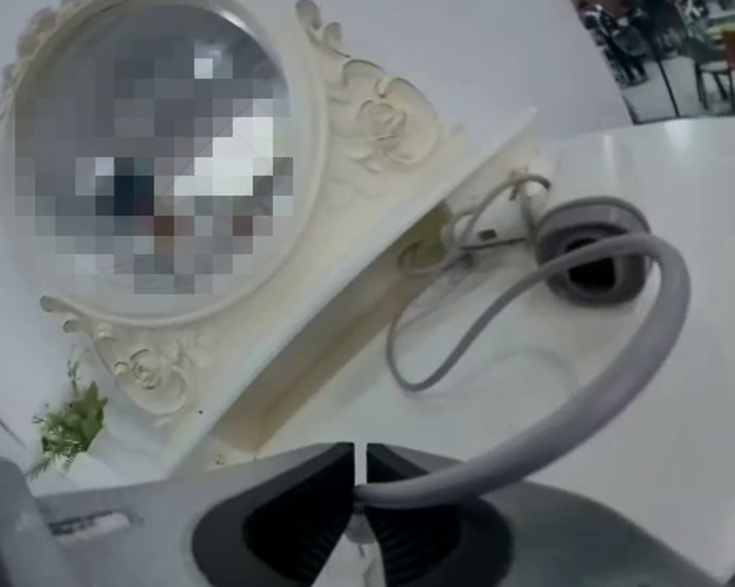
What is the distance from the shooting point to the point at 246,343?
1.119 ft

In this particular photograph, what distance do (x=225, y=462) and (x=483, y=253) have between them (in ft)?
1.34

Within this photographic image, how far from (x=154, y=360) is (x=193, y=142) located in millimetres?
322

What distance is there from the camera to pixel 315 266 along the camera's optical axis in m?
0.34

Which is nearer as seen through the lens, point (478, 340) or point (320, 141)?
point (478, 340)

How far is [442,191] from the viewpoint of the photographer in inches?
9.68

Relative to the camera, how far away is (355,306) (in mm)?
365

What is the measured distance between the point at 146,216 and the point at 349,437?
395 mm

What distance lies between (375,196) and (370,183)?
0.02m

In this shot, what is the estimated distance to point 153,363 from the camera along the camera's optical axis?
0.30 meters

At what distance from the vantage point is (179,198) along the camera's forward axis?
29.3cm

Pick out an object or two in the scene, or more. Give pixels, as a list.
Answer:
- grey ring [590, 250]

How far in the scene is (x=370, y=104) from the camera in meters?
0.31

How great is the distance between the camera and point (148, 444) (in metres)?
0.33

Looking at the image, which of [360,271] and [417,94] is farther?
[417,94]

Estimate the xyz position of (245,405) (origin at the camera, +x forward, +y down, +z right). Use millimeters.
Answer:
(333, 166, -184)

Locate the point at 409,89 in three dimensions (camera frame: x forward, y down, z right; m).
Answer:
(0.312, -0.293, 0.060)

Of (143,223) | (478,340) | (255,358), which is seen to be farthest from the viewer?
(143,223)
